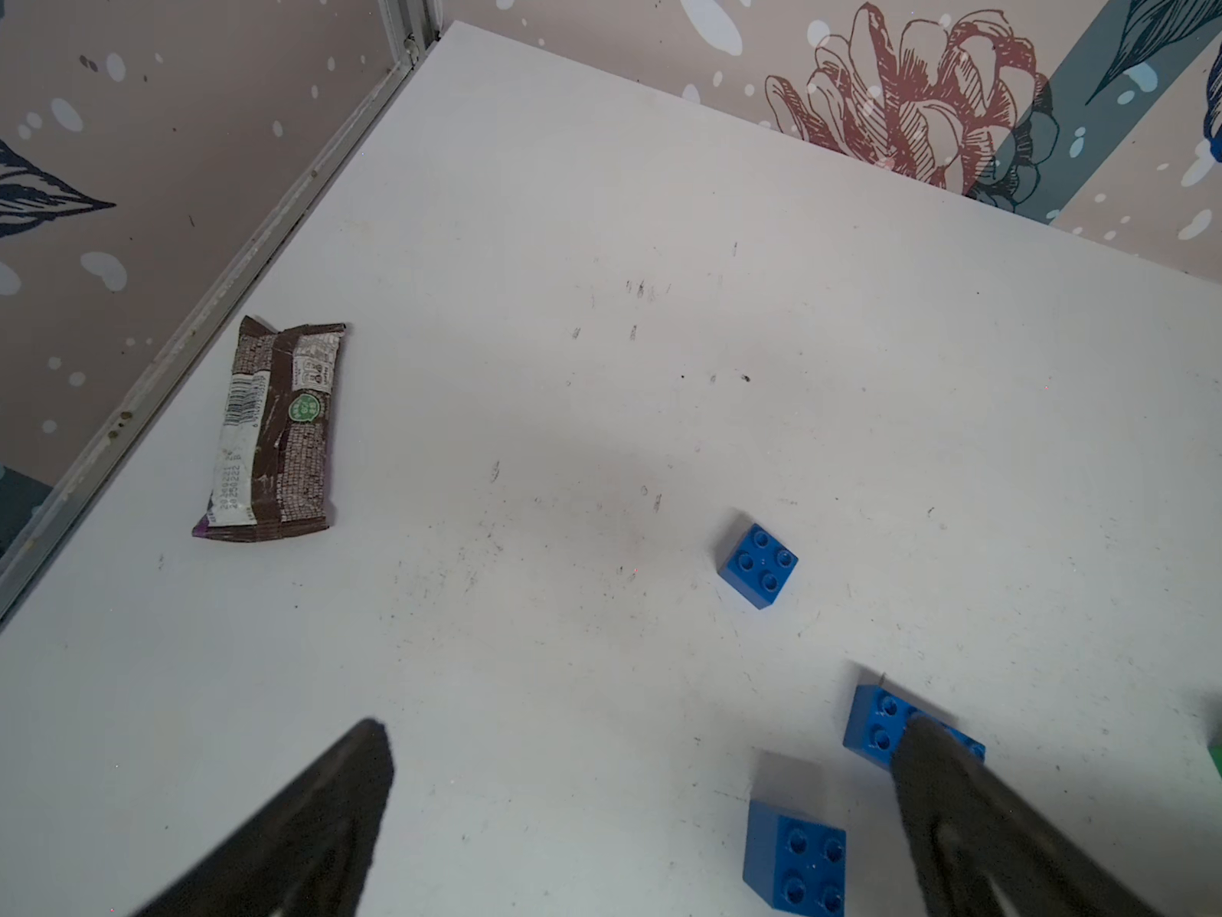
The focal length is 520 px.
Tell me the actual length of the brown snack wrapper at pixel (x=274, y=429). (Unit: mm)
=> 115 mm
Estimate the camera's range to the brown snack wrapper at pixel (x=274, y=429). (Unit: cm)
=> 28.1 cm
